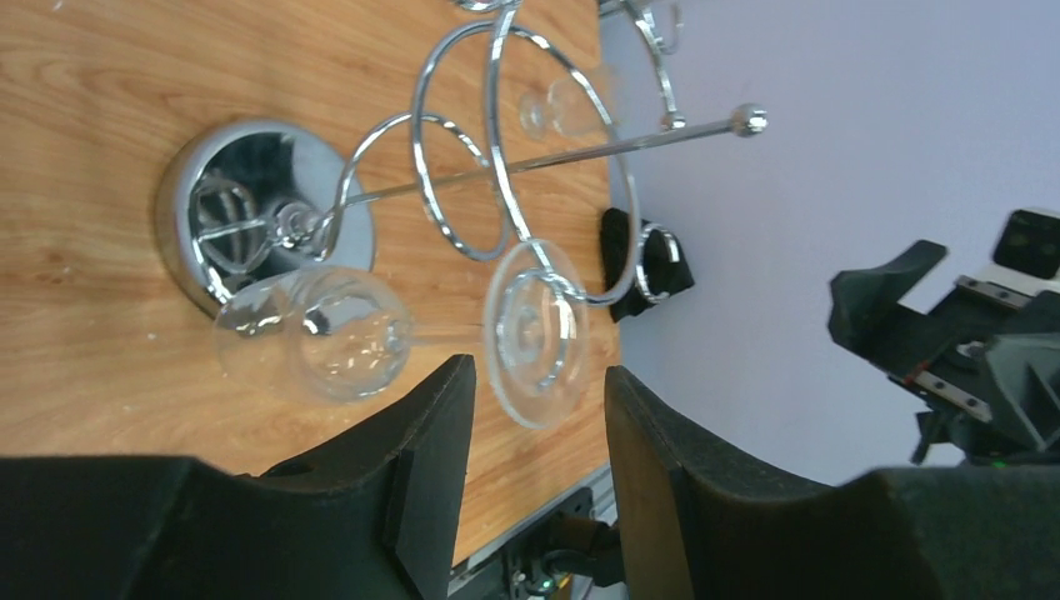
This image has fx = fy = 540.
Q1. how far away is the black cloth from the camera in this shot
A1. It's 81.4 cm away.

